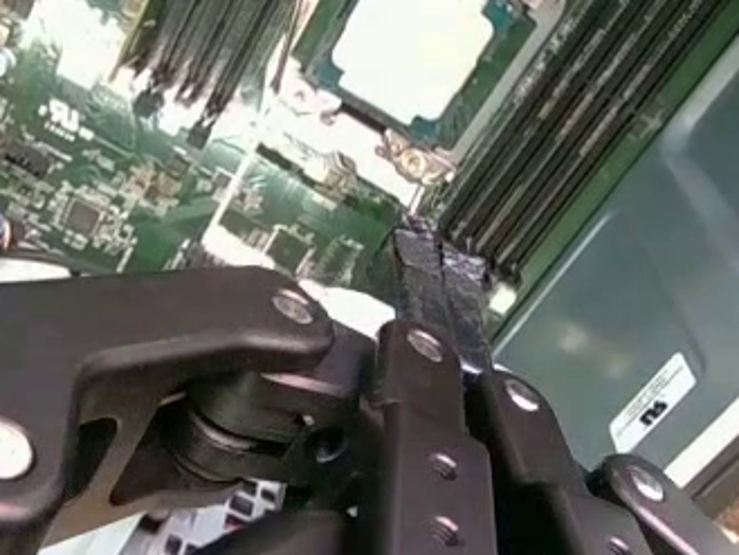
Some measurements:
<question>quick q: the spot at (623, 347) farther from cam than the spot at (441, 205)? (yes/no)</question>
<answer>no</answer>
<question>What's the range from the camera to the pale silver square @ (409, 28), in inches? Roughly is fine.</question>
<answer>12 inches</answer>
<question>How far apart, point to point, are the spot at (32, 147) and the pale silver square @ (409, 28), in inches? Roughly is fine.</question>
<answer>6 inches</answer>
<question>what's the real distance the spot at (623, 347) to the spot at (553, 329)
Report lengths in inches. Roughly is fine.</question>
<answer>2 inches</answer>
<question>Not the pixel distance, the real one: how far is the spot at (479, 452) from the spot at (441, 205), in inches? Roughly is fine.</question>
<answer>9 inches</answer>
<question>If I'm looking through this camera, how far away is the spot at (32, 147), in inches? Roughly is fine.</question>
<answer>13 inches</answer>
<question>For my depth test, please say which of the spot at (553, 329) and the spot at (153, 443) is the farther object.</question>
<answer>the spot at (553, 329)</answer>
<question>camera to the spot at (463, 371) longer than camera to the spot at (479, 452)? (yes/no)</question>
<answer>yes</answer>
